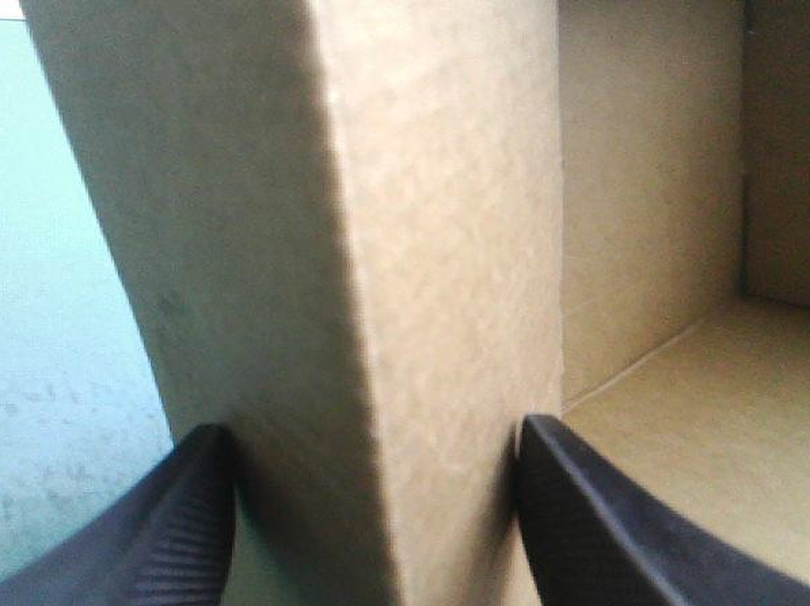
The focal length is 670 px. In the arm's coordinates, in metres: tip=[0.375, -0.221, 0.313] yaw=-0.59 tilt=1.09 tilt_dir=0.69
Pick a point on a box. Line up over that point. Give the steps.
Box: pixel (390, 271)
Spot straight below the gripper: (379, 468)
Gap right in the image: about -0.025 m
Gap up in the image: about -0.001 m
Image right, in the arm's axes = (cos(yaw), sin(yaw)) = (cos(-0.59), sin(-0.59)) = (0.831, -0.556)
Image up, in the arm's axes = (-sin(yaw), cos(yaw)) = (0.556, 0.831)
Move = gap right * image right + gap up * image up = -0.025 * (0.831, -0.556) + (-0.001) * (0.556, 0.831) = (-0.021, 0.013) m
New position = tip + move = (0.375, -0.221) + (-0.021, 0.013) = (0.354, -0.208) m
Length of the move = sqrt((-0.021)^2 + 0.013^2) = 0.025 m
Already lined up (within 0.02 m)? 0.025 >= 0.02, so no
